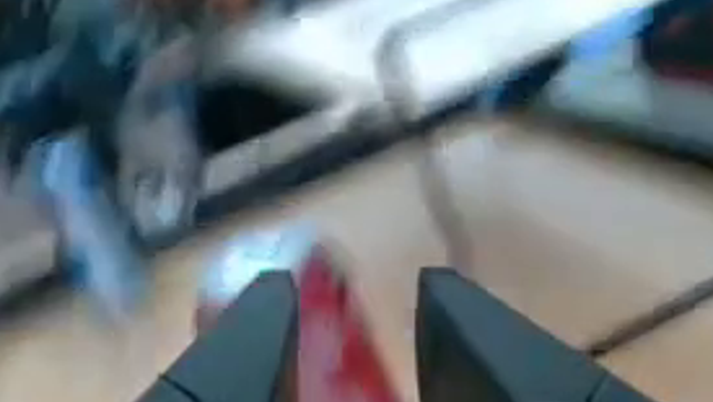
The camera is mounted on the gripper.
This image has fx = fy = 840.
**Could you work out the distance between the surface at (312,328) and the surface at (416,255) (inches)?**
11.0 inches

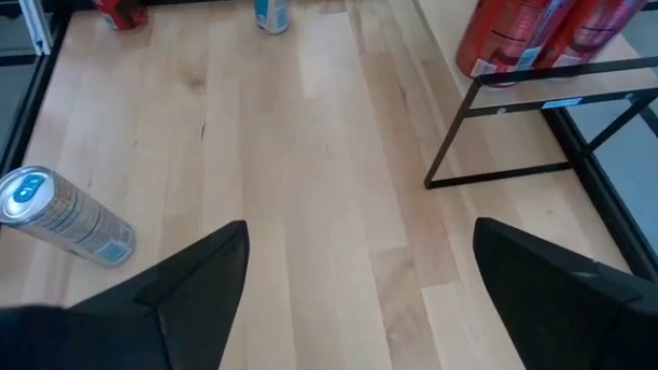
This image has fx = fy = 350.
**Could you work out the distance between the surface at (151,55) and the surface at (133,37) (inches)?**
2.3 inches

